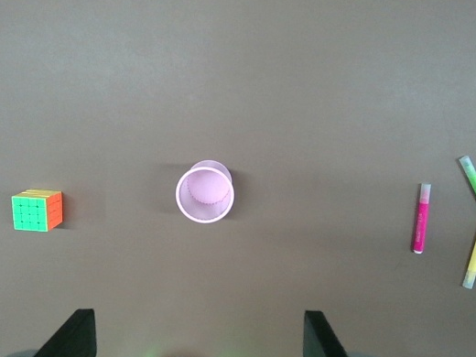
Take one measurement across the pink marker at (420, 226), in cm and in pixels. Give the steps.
Real size ~ 13.1 cm
Opposite edges: (417, 253), (426, 183)
Size in pixels = sqrt((426 - 417)**2 + (253 - 183)**2) = 71 px
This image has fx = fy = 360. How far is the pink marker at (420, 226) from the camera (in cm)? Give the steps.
Depth = focal length * real size / size in pixels = 360 * 13.1 / 71 = 66.4 cm
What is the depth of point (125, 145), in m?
0.63
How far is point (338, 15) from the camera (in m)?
0.57
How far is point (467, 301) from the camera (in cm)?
68.5
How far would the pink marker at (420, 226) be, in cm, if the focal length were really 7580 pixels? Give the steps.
Depth = focal length * real size / size in pixels = 7580 * 13.1 / 71 = 1398.6 cm
